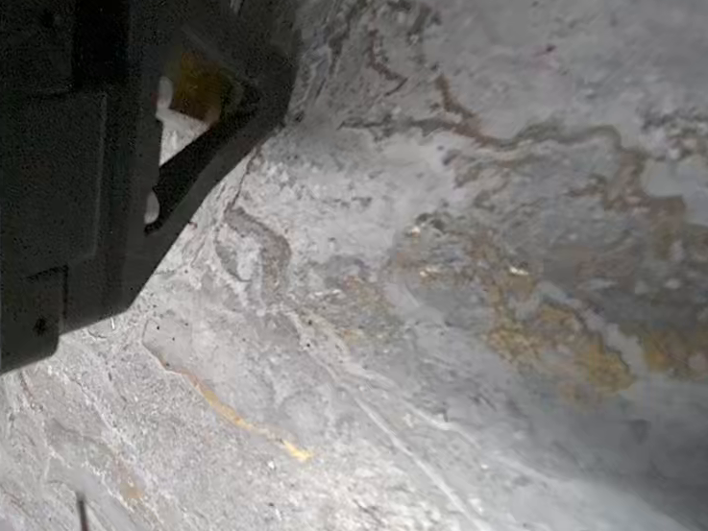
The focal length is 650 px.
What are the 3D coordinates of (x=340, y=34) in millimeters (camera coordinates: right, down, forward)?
(-5, -52, 171)

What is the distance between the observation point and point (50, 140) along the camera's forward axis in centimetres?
8.9

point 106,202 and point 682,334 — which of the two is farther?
point 682,334

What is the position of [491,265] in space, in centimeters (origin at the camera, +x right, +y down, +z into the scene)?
(2.5, 0.1, 15.3)

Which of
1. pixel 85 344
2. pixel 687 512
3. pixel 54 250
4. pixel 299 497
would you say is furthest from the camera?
pixel 85 344

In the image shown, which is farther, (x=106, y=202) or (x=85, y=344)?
(x=85, y=344)

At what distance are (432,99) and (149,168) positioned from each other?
71 millimetres

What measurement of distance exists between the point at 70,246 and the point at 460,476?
0.10 metres

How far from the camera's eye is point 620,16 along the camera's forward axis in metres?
0.14

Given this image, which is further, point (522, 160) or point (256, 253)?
point (256, 253)

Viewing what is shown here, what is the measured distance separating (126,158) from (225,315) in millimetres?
87

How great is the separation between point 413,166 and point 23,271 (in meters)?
0.10

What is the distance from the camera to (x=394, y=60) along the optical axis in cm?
16.4

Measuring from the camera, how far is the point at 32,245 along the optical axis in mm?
92

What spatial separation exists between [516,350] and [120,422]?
127 millimetres

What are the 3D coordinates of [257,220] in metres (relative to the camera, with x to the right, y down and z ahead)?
(-0.027, -0.012, 0.181)

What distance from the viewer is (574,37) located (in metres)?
0.15

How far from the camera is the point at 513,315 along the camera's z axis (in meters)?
0.15

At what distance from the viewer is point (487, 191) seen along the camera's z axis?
0.15 m

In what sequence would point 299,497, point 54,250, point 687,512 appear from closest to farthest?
point 54,250
point 687,512
point 299,497

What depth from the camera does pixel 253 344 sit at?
7.15 inches

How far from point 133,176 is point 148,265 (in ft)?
0.09

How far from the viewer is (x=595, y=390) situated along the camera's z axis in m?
0.14
